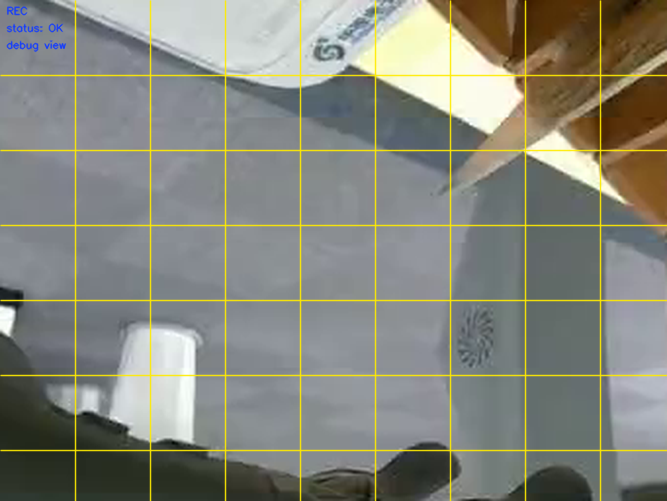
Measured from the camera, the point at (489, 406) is 1.2 m away.
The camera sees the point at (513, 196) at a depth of 1.3 m.
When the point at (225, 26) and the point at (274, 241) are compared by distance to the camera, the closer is the point at (225, 26).
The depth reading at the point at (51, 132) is 1.9 m.
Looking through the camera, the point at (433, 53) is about 0.3 m away.
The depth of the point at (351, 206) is 2.1 m.
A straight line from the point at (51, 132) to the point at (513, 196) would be 1.0 m long.
